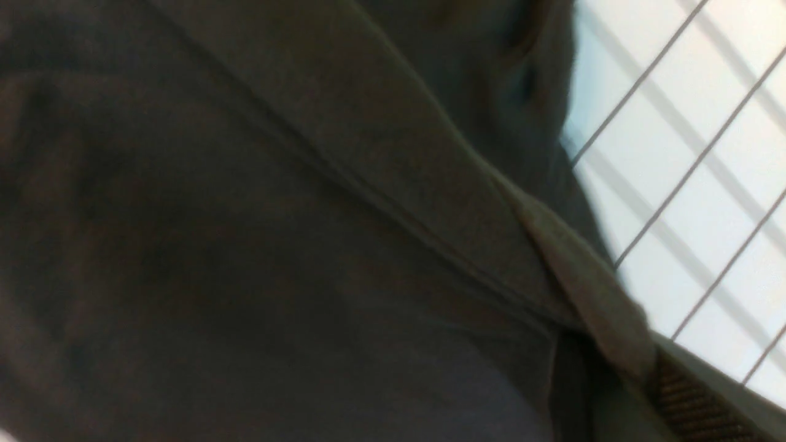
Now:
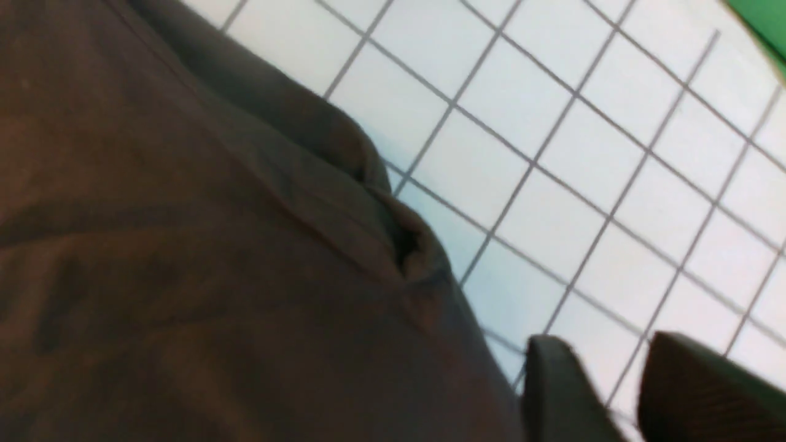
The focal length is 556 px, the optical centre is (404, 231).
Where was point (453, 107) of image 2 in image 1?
out of view
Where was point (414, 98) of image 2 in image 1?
out of view
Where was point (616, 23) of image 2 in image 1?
out of view
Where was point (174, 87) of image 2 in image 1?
out of view
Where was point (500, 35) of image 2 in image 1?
out of view
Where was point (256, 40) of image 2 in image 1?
out of view
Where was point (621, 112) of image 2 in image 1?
out of view
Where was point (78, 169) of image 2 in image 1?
out of view
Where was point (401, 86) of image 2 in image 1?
out of view
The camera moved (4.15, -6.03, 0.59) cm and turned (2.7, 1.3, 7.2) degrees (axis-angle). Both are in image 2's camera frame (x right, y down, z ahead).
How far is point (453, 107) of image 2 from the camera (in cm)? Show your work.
Match in image 1: out of view, so can't triangulate
Estimated depth ≈ 24.0 cm
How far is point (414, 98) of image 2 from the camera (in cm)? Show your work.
Match in image 1: out of view, so can't triangulate
Estimated depth ≈ 23.5 cm
